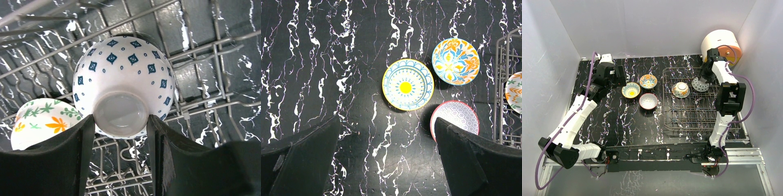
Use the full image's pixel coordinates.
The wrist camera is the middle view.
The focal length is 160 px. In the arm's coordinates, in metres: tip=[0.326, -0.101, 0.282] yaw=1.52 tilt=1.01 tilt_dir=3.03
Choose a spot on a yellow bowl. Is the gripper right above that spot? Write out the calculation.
Yellow bowl: pixel (407, 85)
Spot straight below the gripper: (379, 121)
Gap right in the image ≈ 0.073 m
Gap up in the image ≈ 0.093 m
Image right, in the arm's axes = (cos(yaw), sin(yaw)) = (cos(1.52), sin(1.52)) = (0.051, 0.999)
Image up, in the arm's axes = (-sin(yaw), cos(yaw)) = (-0.999, 0.051)
Move = gap right * image right + gap up * image up = 0.073 * (0.051, 0.999) + 0.093 * (-0.999, 0.051) = (-0.089, 0.078) m
Target = tip + move = (0.326, -0.101) + (-0.089, 0.078) = (0.237, -0.023) m
Length of the move = sqrt((-0.089)^2 + 0.078^2) = 0.118 m
Lined up (within 0.02 m)? 0.118 >= 0.02, so no
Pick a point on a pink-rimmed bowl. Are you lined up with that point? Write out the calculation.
Pink-rimmed bowl: pixel (454, 119)
Spot straight below the gripper: (379, 121)
Gap right in the image ≈ 0.186 m
Gap up in the image ≈ 0.004 m
Image right, in the arm's axes = (cos(yaw), sin(yaw)) = (cos(1.52), sin(1.52)) = (0.051, 0.999)
Image up, in the arm's axes = (-sin(yaw), cos(yaw)) = (-0.999, 0.051)
Move = gap right * image right + gap up * image up = 0.186 * (0.051, 0.999) + 0.004 * (-0.999, 0.051) = (0.005, 0.186) m
Target = tip + move = (0.326, -0.101) + (0.005, 0.186) = (0.331, 0.085) m
Length of the move = sqrt(0.005^2 + 0.186^2) = 0.186 m
Lined up (within 0.02 m)? 0.186 >= 0.02, so no
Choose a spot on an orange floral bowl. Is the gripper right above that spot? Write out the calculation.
Orange floral bowl: pixel (456, 61)
Spot straight below the gripper: (379, 121)
Gap right in the image ≈ 0.209 m
Gap up in the image ≈ 0.161 m
Image right, in the arm's axes = (cos(yaw), sin(yaw)) = (cos(1.52), sin(1.52)) = (0.051, 0.999)
Image up, in the arm's axes = (-sin(yaw), cos(yaw)) = (-0.999, 0.051)
Move = gap right * image right + gap up * image up = 0.209 * (0.051, 0.999) + 0.161 * (-0.999, 0.051) = (-0.150, 0.217) m
Target = tip + move = (0.326, -0.101) + (-0.150, 0.217) = (0.176, 0.116) m
Length of the move = sqrt((-0.150)^2 + 0.217^2) = 0.264 m
Lined up (within 0.02 m)? 0.264 >= 0.02, so no
